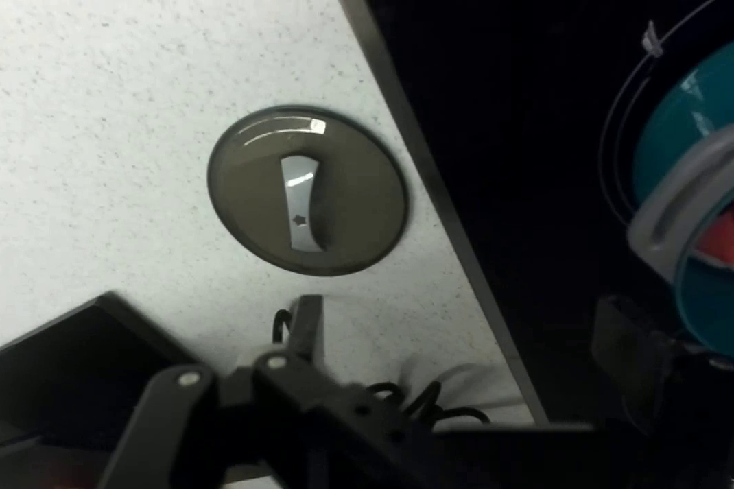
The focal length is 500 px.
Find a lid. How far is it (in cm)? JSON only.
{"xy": [358, 206], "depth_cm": 27.1}
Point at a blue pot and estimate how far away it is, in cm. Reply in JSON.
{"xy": [706, 95], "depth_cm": 18.4}
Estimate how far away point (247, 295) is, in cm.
34.4
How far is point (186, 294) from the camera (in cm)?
35.3
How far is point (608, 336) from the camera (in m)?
0.148
